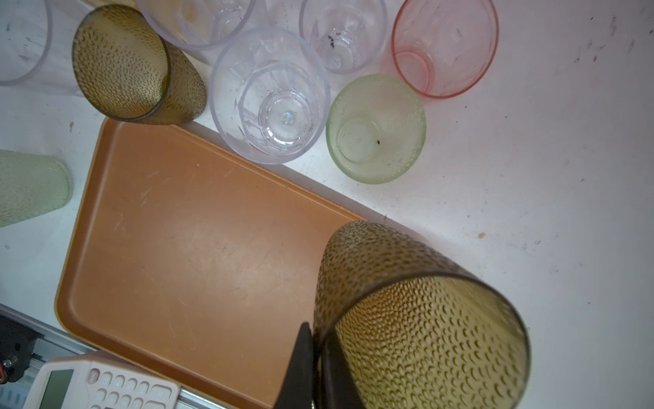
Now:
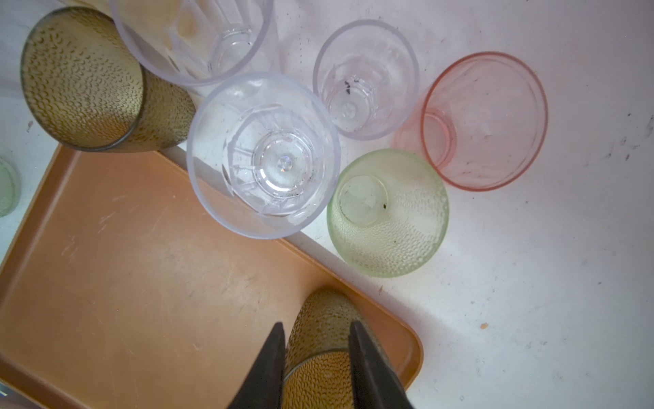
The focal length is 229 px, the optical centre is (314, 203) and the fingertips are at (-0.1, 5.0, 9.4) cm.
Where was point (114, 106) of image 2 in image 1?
[140, 92]
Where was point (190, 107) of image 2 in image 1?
[201, 83]
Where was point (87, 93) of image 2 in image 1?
[119, 82]
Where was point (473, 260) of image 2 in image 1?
[464, 178]
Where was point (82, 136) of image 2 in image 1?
[122, 114]
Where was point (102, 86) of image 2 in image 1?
[128, 75]
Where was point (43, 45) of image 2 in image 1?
[84, 43]
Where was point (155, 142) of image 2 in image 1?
[179, 111]
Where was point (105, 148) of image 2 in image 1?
[141, 118]
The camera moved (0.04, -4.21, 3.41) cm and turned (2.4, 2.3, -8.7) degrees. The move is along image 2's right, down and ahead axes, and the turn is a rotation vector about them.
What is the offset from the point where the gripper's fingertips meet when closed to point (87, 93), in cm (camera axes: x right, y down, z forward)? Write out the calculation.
Same point in image 1: (119, 82)
Lens distortion: small
With the camera's turn undone = (119, 82) rotated by (-2.4, -2.3, 8.7) degrees = (128, 61)
Parallax in x = 128 - 87 = 41 px
Pixels from centre = 128 - 314 = -186 px
Depth = (focal length * move right - pixels from centre * move ahead) / parallax = (229 * 0.04 - (-186) * 3.41) / 41 = (9.16 - (-634.26)) / 41 = 643.42 / 41 = 15.7 cm
Right of the camera ≈ -15.5 cm
Down from the camera ≈ -7.1 cm
Offset = (right, down, depth) - fingertips = (-15.5, -7.1, 15.7) - (-0.1, 5.0, 9.4) = (-15.4, -12.1, 6.3) cm
Between the fingers? no
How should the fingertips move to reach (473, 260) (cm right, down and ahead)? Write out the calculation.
Same point in image 1: (464, 178)
Lens distortion: small, but non-square pixels can throw off triangulation
Depth ≈ 22.0 cm
Right of the camera ≈ 15.4 cm
Down from the camera ≈ 5.1 cm
Offset = (right, down, depth) - fingertips = (15.4, 5.1, 22.0) - (-0.1, 5.0, 9.4) = (15.5, 0.1, 12.6) cm
Between the fingers? no
